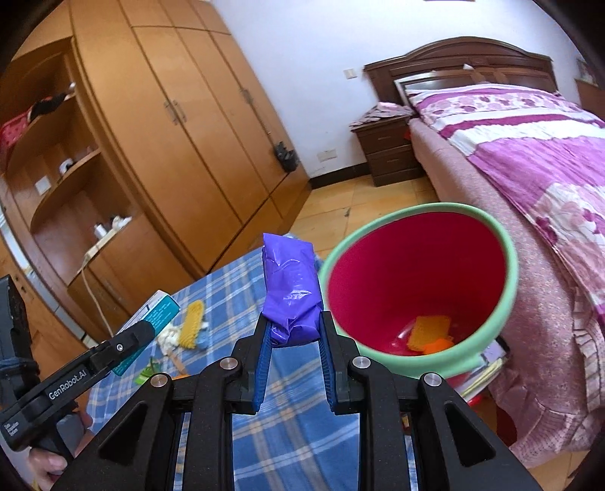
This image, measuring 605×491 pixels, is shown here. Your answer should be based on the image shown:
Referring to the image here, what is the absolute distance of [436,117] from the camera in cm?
105.7

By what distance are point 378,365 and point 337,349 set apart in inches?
0.72

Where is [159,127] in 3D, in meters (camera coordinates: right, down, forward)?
(-0.648, -0.617, 0.826)

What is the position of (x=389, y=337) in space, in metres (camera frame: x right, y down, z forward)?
(0.179, 0.153, 0.412)

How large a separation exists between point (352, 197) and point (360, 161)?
1.570ft

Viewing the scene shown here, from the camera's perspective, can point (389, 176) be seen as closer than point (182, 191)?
No

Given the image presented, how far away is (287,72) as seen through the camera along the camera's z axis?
1.580 metres

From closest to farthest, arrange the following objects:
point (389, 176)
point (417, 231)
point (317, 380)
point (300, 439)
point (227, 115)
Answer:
point (300, 439)
point (317, 380)
point (417, 231)
point (227, 115)
point (389, 176)

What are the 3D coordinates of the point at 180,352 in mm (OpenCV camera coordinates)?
(-198, 160, 339)

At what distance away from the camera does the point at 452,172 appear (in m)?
0.652

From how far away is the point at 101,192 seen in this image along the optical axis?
81.3 cm

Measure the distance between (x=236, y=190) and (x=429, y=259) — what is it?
1.174 metres

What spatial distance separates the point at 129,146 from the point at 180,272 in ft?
2.026

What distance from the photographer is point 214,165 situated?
114.3 centimetres

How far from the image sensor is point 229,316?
36.3cm

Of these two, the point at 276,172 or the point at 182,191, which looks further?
the point at 276,172

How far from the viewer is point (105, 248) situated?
69.9 cm

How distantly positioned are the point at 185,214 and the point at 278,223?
2.578ft

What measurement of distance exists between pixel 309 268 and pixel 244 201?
1286 mm

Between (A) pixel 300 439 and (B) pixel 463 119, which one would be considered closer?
(A) pixel 300 439

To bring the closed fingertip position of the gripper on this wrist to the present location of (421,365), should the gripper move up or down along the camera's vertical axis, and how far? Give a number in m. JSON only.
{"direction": "down", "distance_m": 0.054}

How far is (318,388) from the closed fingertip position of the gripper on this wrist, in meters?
0.122

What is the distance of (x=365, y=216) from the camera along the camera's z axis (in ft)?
4.949

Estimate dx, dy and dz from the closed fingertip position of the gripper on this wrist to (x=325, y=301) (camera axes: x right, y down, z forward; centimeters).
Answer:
(3.1, 1.2, 13.3)

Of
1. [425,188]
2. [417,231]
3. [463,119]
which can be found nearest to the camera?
[417,231]

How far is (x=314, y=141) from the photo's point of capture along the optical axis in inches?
78.17

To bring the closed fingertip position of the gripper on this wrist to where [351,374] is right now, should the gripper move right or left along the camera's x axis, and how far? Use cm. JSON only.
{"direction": "right", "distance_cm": 1.8}
